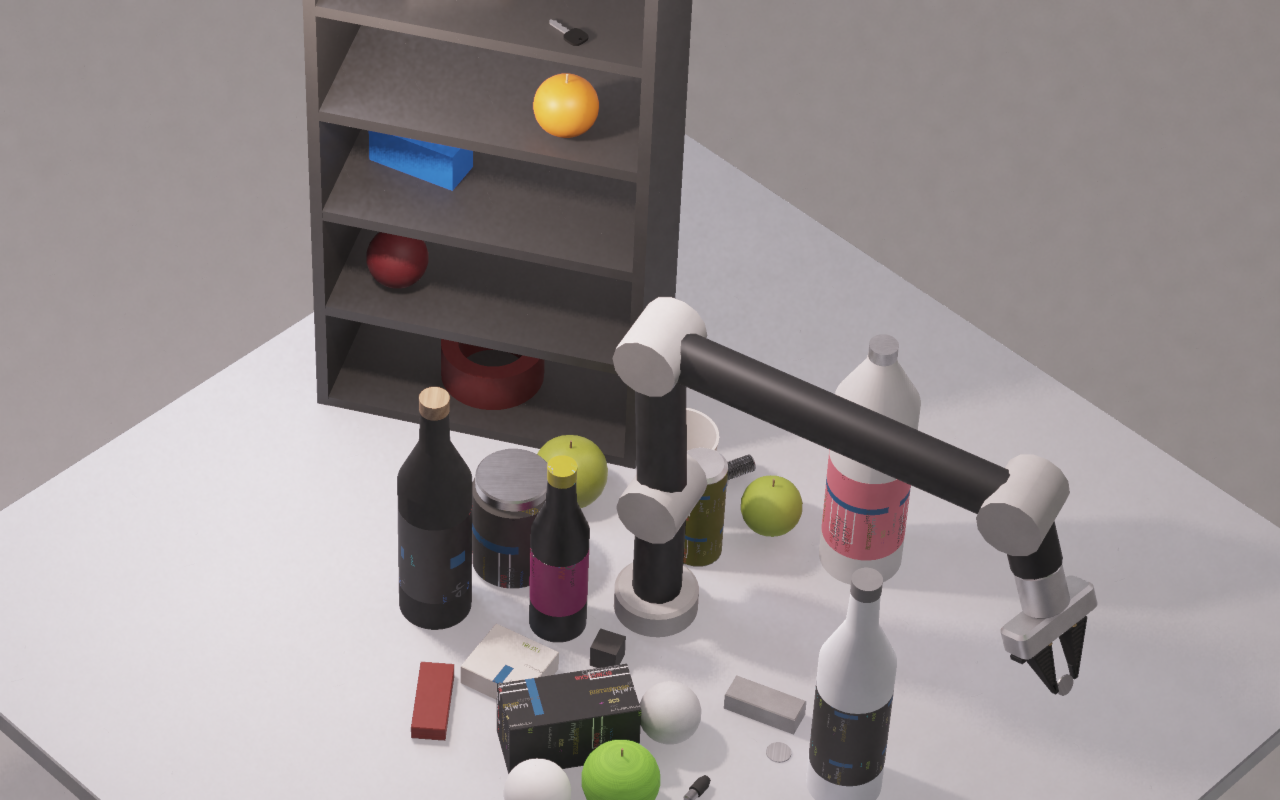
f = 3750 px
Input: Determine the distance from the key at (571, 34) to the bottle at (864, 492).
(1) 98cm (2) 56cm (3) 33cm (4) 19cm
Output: 2
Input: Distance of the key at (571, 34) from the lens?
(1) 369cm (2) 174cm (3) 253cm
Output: 1
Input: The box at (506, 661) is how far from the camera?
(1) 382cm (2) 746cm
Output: 1
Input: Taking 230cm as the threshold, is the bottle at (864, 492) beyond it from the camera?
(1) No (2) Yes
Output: 2
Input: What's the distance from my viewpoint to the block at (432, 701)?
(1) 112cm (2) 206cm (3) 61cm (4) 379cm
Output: 4
